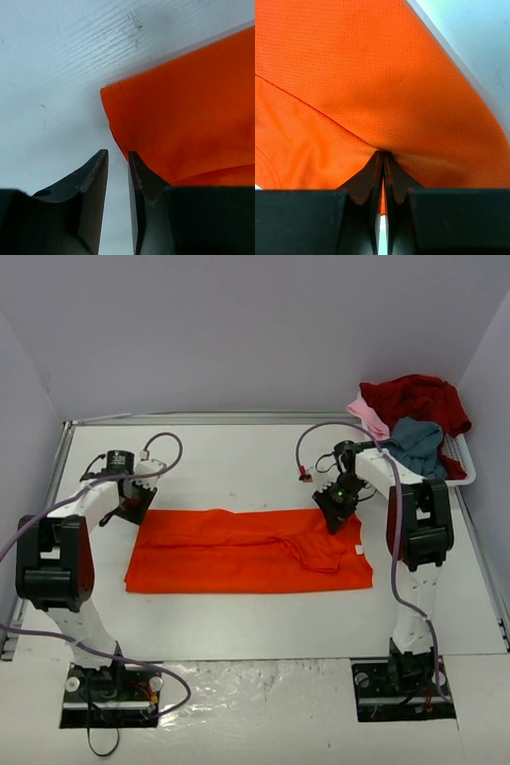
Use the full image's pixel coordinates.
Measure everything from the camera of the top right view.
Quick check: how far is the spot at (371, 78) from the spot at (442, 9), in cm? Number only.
4.5
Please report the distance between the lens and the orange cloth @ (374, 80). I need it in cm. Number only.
10.8
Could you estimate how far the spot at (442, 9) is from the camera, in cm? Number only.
8.8
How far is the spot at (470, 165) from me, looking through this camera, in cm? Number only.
11.7
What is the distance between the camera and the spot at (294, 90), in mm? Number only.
125
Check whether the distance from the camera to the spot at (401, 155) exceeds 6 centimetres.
Yes.
